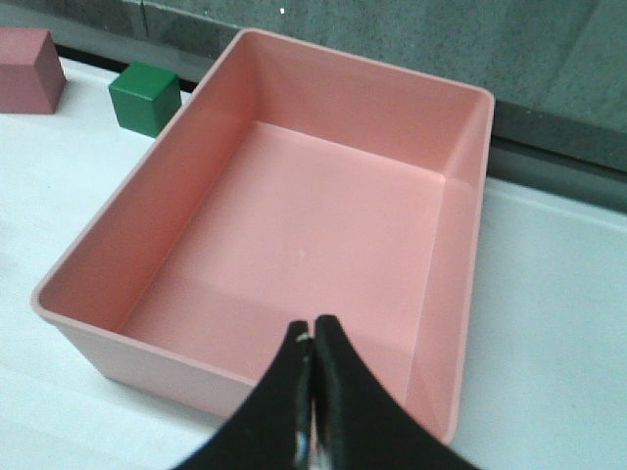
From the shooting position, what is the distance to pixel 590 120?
43.6 cm

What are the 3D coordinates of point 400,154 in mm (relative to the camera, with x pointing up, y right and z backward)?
(72, 94, -503)

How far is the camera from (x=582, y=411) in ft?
1.20

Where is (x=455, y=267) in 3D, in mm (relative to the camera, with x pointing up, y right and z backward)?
(-32, 104, -347)

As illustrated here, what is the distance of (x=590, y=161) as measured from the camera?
46.1cm

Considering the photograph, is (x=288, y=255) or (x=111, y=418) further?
(x=288, y=255)

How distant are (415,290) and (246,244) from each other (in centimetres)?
15.2

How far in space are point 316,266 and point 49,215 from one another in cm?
23.8

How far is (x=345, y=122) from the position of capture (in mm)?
494

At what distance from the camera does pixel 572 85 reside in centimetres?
45.8

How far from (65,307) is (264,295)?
0.492ft

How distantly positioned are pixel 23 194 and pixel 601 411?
51.2cm

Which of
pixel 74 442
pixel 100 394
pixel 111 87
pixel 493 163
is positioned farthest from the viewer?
pixel 493 163

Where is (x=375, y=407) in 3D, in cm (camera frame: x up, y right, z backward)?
(-2.9, 1.0, -7.6)

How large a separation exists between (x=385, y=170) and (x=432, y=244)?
0.321 feet

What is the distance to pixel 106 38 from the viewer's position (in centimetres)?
53.0

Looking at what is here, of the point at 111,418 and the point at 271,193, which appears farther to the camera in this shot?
the point at 271,193

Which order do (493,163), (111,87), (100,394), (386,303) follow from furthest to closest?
(493,163) > (111,87) > (386,303) > (100,394)

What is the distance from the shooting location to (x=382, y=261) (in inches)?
16.89

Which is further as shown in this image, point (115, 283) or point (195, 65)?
point (195, 65)

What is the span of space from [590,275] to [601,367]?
92 millimetres

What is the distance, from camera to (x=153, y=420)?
1.078 feet

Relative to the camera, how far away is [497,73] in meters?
0.46
